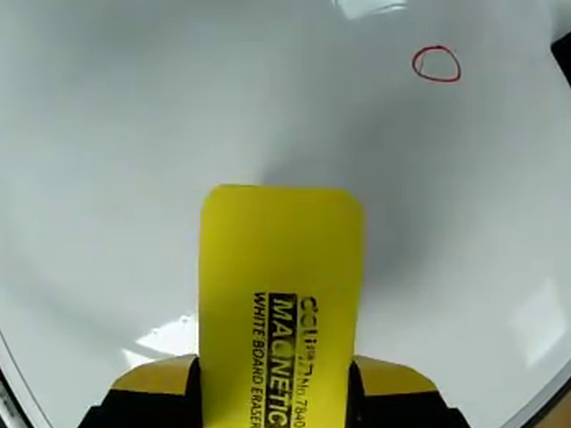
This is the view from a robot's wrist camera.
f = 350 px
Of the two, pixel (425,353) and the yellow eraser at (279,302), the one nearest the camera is the yellow eraser at (279,302).
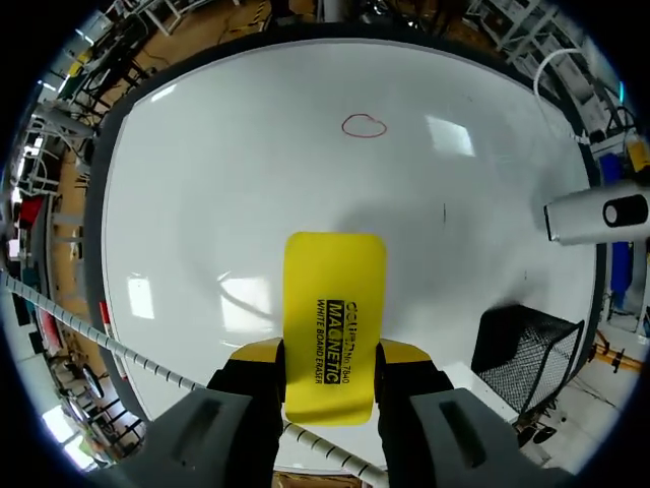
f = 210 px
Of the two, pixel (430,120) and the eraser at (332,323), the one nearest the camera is the eraser at (332,323).
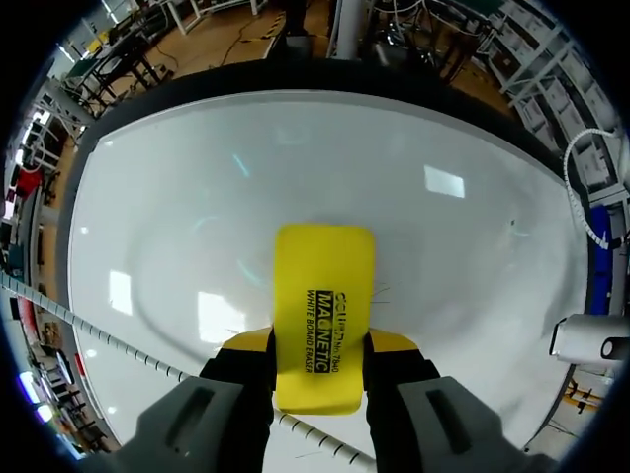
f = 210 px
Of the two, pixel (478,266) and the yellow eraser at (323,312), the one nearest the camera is the yellow eraser at (323,312).
